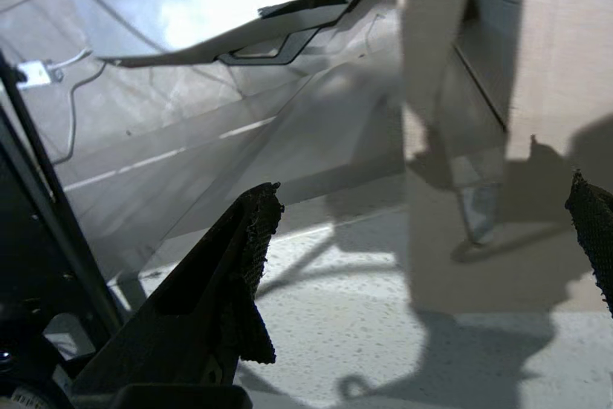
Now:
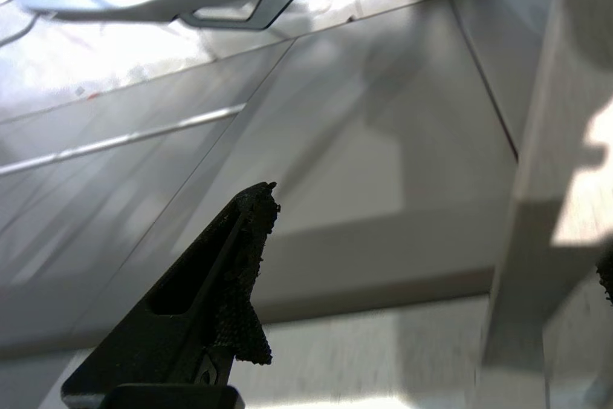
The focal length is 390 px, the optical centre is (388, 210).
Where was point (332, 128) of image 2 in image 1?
[348, 118]
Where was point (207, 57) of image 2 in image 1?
[238, 96]
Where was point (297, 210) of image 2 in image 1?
[323, 163]
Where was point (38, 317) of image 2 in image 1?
[125, 249]
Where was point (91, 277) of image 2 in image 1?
[162, 224]
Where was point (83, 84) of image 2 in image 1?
[131, 127]
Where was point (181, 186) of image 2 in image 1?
[227, 168]
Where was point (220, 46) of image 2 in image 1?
[249, 87]
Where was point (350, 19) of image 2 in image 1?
[361, 55]
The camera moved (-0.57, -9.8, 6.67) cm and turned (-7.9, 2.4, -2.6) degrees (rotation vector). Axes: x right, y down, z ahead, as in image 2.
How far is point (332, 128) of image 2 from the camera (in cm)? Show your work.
Same point in image 1: (348, 118)
Lens distortion: small
With the camera's turn undone = (348, 118) rotated by (7.9, -2.4, 2.6) degrees = (335, 56)
Shift in y = 56 − 128 = -72 px
Pixels from centre = 56 − 210 = -154 px
Depth = (focal length × move down − pixels from centre × move ahead) / shift = (390 × (-9.8) − (-154) × 6.67) / (-72) = (-3822 − (-1027.18)) / (-72) = -2794.82 / (-72) = 38.8 cm
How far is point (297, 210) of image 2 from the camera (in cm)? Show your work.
Same point in image 1: (323, 163)
Lens distortion: small
With the camera's turn undone = (323, 163) rotated by (7.9, -2.4, 2.6) degrees = (308, 103)
Shift in y = 103 − 210 = -107 px
Pixels from centre = 103 − 210 = -107 px
Depth = (focal length × move down − pixels from centre × move ahead) / shift = (390 × (-9.8) − (-107) × 6.67) / (-107) = (-3822 − (-713.69)) / (-107) = -3108.31 / (-107) = 29.0 cm
